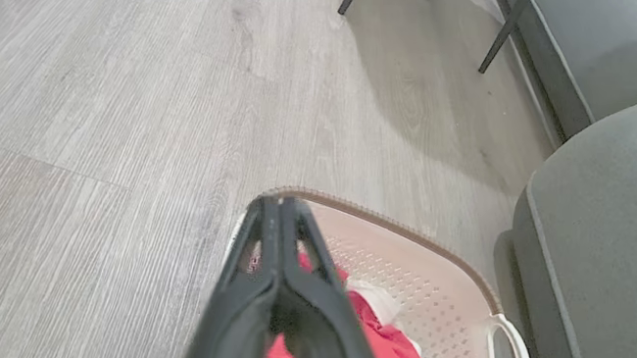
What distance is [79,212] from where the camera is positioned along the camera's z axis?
0.53 meters

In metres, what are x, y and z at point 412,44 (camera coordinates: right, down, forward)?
(0.213, -0.311, 1.095)

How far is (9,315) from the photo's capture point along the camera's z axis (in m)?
0.44

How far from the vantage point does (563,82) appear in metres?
1.10

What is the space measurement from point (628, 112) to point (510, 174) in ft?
1.02

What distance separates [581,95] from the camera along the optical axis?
104.0cm

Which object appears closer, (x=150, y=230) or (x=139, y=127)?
(x=150, y=230)

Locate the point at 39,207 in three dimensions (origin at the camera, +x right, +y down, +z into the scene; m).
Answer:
(-0.311, 0.031, 0.515)

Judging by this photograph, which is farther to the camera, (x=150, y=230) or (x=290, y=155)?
(x=290, y=155)

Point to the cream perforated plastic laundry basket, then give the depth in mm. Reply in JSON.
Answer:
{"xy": [452, 302], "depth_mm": 536}

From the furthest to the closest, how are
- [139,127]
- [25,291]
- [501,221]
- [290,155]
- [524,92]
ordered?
[524,92] > [501,221] > [290,155] > [139,127] > [25,291]

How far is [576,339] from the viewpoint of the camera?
22.64 inches

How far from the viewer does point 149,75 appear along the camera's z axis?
0.71m

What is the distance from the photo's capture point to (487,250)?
2.590ft

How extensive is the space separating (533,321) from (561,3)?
88.9 centimetres

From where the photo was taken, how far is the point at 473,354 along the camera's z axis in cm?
50.6

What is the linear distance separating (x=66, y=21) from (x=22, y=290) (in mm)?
437

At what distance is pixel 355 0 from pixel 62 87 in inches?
28.25
